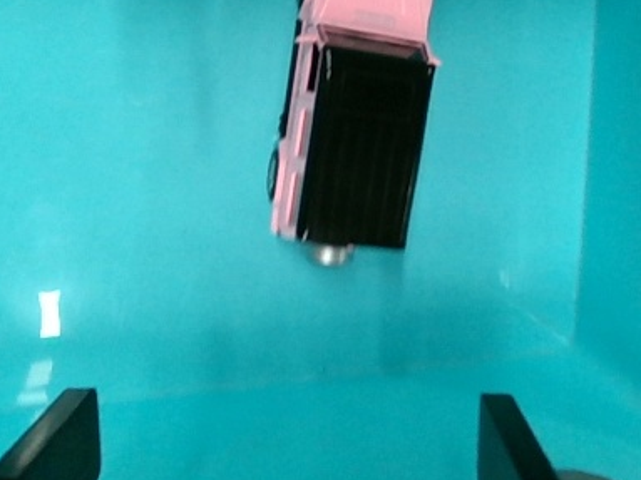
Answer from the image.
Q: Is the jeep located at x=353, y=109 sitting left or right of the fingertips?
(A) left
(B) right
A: (B) right
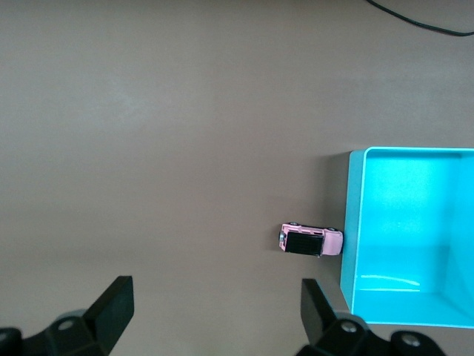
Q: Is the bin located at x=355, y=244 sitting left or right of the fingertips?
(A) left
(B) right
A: (B) right
